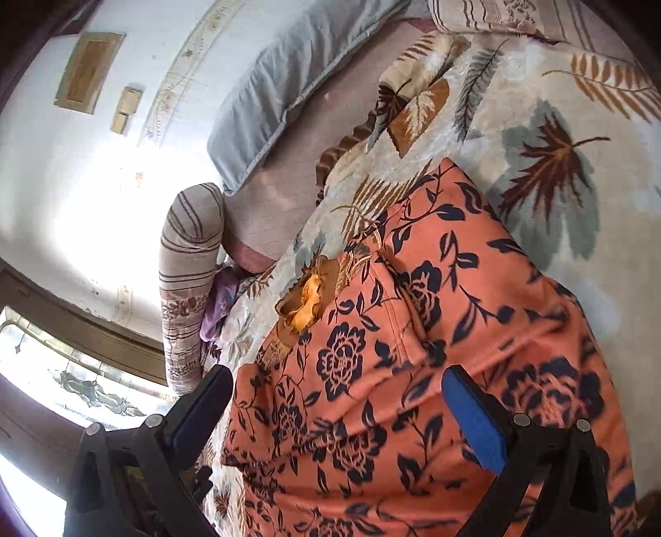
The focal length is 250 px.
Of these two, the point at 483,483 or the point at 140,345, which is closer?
the point at 483,483

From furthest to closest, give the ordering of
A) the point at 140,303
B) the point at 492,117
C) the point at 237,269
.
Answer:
the point at 140,303 > the point at 237,269 > the point at 492,117

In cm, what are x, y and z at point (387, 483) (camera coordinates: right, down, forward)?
(4.1, 14.9, 15.3)

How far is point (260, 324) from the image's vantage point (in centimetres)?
51.8

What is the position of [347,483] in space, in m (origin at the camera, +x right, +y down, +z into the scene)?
(0.012, 0.176, 0.182)

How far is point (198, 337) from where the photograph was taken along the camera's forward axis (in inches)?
26.26

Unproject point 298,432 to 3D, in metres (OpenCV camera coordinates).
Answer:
(-0.040, 0.159, 0.251)

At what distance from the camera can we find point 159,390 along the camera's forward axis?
96.8 centimetres

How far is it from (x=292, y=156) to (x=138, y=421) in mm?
1247

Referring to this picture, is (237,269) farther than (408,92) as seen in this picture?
Yes

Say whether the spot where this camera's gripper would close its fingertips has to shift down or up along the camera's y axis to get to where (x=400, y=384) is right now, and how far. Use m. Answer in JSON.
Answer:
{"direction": "down", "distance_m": 0.035}

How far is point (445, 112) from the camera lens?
25.5 centimetres

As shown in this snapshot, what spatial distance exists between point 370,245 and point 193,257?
39.4cm

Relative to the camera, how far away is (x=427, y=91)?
28.9 cm

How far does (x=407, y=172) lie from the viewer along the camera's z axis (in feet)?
0.946

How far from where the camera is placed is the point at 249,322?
1.867 feet

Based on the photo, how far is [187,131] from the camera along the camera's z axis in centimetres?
57.6

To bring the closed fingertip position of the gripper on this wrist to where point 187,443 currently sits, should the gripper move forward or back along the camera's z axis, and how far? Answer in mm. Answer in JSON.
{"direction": "back", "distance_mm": 68}

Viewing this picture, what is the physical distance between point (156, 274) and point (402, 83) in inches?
44.72

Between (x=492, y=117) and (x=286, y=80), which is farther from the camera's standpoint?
(x=286, y=80)

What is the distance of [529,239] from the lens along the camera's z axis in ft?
0.458

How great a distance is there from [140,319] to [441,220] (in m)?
1.475

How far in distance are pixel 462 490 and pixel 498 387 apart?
0.223 ft

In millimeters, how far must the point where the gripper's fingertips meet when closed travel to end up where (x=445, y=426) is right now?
92

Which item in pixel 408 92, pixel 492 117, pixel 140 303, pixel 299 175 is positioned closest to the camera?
pixel 492 117

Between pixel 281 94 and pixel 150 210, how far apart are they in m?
0.720

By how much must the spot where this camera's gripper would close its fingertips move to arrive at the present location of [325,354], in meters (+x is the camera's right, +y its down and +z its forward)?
(-0.011, 0.032, 0.136)
